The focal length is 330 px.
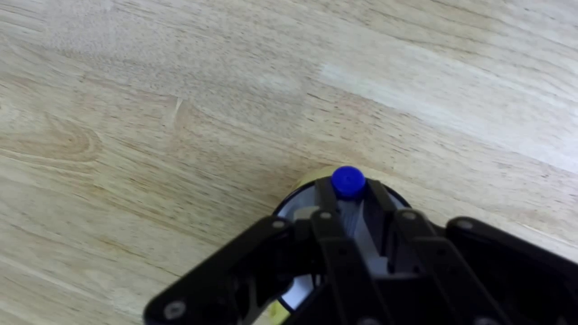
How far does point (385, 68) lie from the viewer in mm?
263

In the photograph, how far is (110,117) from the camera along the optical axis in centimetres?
28.3

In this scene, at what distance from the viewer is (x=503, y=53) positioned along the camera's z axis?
256mm

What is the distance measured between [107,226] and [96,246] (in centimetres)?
2.2

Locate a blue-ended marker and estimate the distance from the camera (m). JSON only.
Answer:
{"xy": [347, 179], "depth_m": 0.165}

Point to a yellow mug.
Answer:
[314,174]

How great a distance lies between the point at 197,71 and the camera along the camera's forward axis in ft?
0.90

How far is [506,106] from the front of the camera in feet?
0.85

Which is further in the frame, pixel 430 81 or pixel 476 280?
pixel 430 81

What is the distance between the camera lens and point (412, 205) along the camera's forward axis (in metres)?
0.28

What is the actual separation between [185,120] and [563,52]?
301 mm

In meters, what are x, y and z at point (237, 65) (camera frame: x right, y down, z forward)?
(-0.043, -0.080, 0.270)

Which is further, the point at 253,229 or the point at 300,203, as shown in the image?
the point at 300,203

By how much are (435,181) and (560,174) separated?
3.78 inches

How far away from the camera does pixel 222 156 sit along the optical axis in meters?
0.28

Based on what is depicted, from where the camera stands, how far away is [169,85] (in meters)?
0.28

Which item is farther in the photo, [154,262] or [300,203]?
[154,262]

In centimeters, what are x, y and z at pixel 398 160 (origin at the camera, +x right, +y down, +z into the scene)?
(8.9, -0.3, 27.1)
